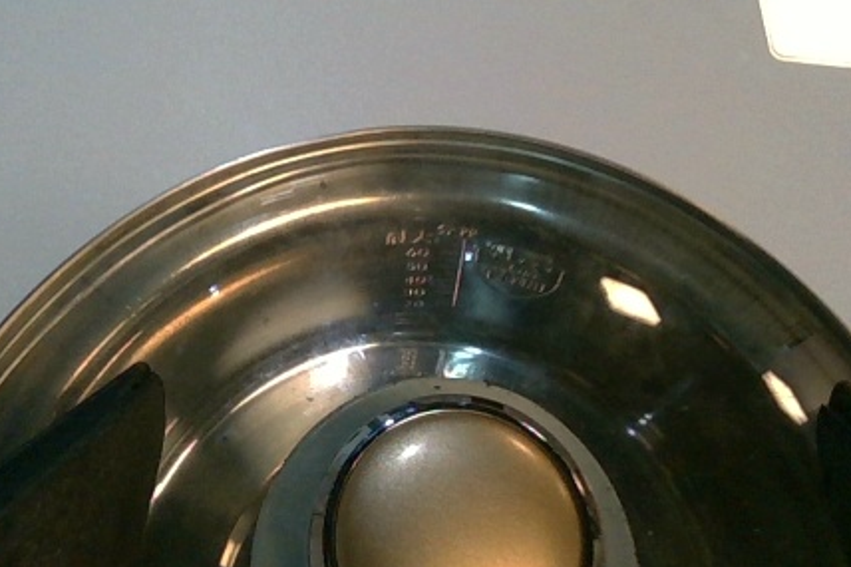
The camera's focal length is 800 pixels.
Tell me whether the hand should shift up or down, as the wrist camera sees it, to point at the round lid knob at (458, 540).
The gripper should go down.

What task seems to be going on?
The gripper seems to be reaching for the knob of a pot lid.

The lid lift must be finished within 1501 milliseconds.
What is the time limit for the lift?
1501 milliseconds

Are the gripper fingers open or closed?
open

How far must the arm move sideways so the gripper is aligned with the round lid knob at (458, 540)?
That's 0.3 cm to the left.

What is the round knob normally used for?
lifting the lid

